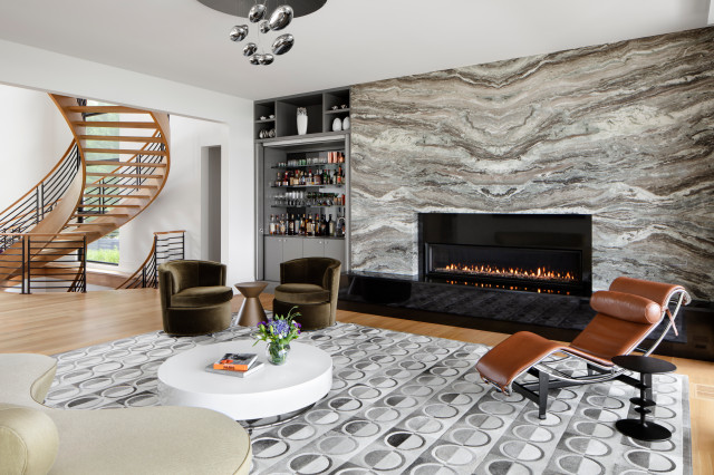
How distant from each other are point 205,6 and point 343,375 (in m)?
3.19

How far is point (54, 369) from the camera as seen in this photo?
2730 millimetres

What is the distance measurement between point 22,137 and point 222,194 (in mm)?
6007

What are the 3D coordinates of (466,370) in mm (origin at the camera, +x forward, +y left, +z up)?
(4016, -885, -1074)

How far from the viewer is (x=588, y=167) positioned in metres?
5.25

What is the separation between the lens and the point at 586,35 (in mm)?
4855

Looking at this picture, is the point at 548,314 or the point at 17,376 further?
the point at 548,314

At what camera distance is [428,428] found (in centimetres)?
293

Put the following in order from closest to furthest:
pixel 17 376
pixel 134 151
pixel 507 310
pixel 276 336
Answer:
pixel 17 376 < pixel 276 336 < pixel 507 310 < pixel 134 151

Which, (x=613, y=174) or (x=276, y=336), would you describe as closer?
(x=276, y=336)

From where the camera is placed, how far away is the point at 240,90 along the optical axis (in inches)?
280

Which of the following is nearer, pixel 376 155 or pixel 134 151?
pixel 376 155

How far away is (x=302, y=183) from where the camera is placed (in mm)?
7598

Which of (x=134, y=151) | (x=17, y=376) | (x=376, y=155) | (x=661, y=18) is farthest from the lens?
(x=134, y=151)

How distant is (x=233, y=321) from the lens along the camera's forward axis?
5707 millimetres

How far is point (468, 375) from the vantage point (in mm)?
3896

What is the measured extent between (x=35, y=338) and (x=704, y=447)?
18.2 ft

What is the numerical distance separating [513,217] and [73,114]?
631 cm

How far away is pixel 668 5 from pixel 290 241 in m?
5.36

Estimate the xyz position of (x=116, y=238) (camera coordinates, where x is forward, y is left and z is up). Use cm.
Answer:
(1088, 525, -1)

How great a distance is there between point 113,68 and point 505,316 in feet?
17.6

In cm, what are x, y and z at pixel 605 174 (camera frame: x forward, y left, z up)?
(516, -257, 65)

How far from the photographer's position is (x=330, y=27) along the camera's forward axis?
4.56m
